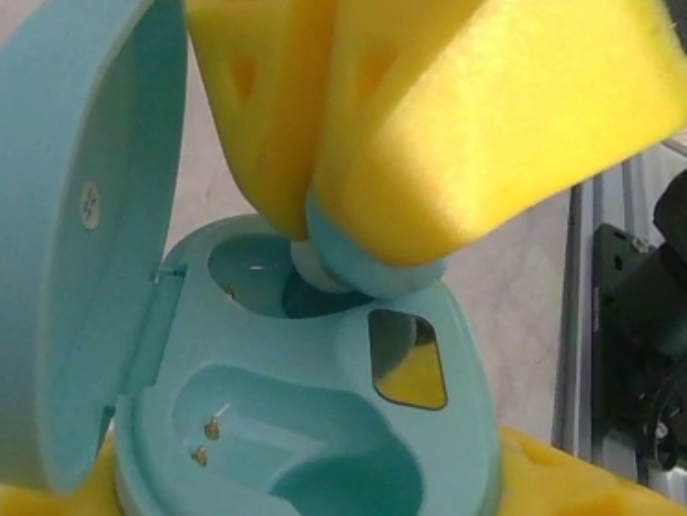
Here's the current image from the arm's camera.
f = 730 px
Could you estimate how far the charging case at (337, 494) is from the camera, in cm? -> Around 7.6 cm.
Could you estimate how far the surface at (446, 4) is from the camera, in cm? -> Around 6.0 cm.
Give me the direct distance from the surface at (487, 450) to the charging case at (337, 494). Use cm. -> Around 1.6 cm.
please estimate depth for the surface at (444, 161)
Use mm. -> Around 68 mm.
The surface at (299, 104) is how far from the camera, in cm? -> Around 7.6 cm.
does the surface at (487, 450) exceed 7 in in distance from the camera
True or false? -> False.
